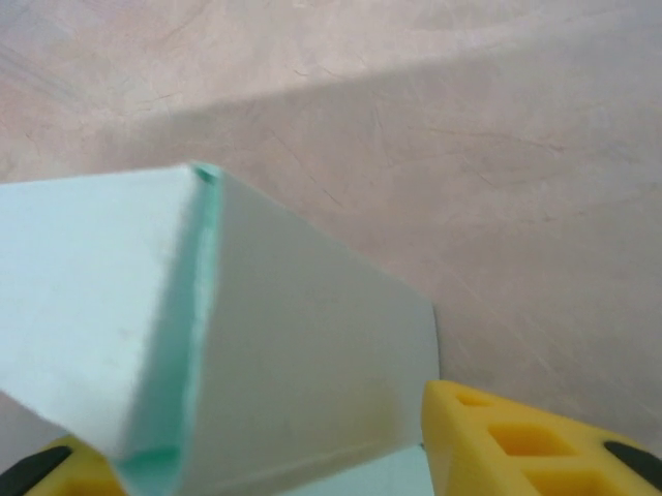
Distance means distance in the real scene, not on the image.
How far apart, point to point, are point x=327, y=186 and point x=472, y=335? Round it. Looks like 3 inches.
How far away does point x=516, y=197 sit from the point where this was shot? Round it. Point x=516, y=197 sits about 5 inches away.
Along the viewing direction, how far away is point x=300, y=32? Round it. Roughly 8 inches from the viewpoint.
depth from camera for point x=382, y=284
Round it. Somewhere near 4 inches.
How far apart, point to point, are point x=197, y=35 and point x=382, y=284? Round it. About 9 inches apart.
